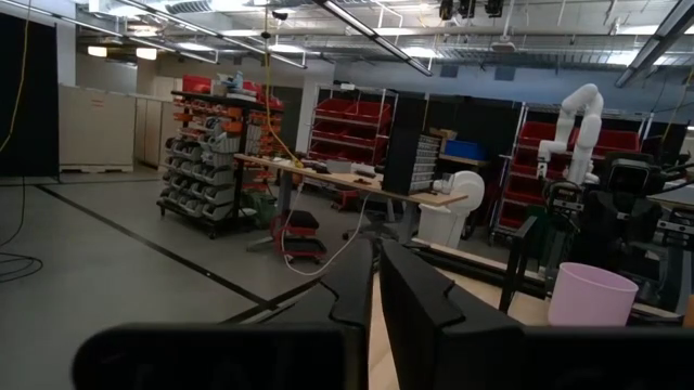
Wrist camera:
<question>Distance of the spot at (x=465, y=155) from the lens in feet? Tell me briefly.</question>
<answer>That's 13.4 ft.</answer>
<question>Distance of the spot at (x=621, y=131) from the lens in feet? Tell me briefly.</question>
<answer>That's 11.2 ft.</answer>
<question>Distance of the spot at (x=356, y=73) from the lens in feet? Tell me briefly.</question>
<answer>That's 16.8 ft.</answer>
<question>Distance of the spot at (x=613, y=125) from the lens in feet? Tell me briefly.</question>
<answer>That's 12.2 ft.</answer>
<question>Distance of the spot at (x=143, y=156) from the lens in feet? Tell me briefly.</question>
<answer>That's 16.4 ft.</answer>
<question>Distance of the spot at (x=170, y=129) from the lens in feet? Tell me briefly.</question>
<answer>That's 15.8 ft.</answer>
